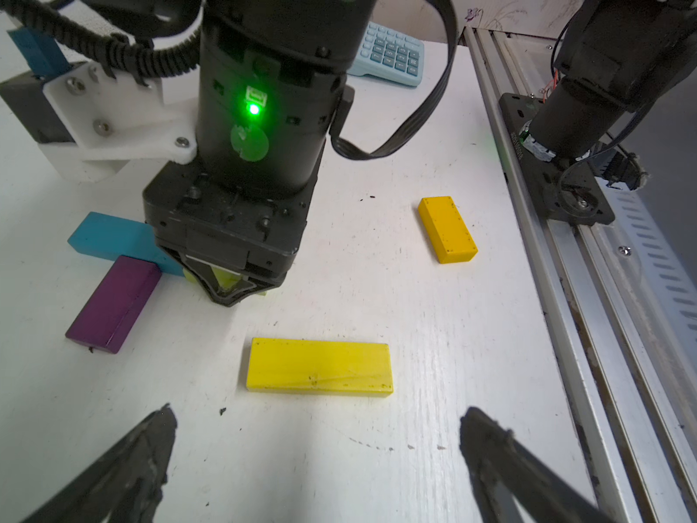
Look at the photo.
- How far into the scene is the long yellow block located at (319, 371), counting from the camera, in millimeters? Number only.
= 182
- How far into the scene is the point at (19, 361), counting from the camera, in millimeters? Number only.
= 163
- How far into the scene is the point at (89, 403), counting from the camera, in millimeters? Number only.
= 160
- How far into the scene is the point at (245, 410), counting from the camera, in millimeters? Number only.
= 175
